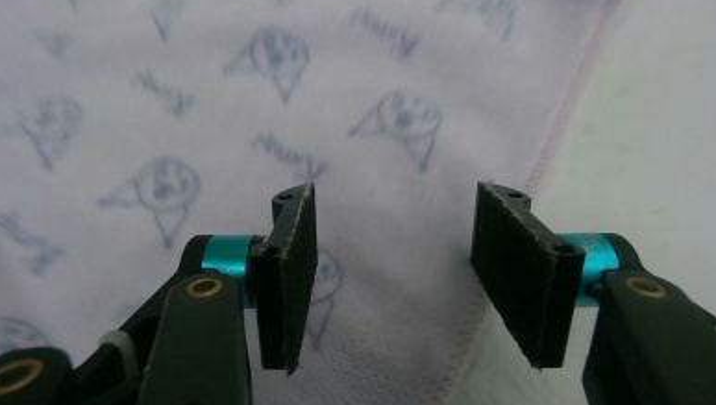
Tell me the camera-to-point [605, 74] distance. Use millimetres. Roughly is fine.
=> 141 mm
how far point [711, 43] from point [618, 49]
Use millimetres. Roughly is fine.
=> 33 mm
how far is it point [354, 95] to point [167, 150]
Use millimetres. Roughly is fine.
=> 65 mm
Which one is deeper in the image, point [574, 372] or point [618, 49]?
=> point [618, 49]
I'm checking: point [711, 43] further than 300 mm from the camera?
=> no
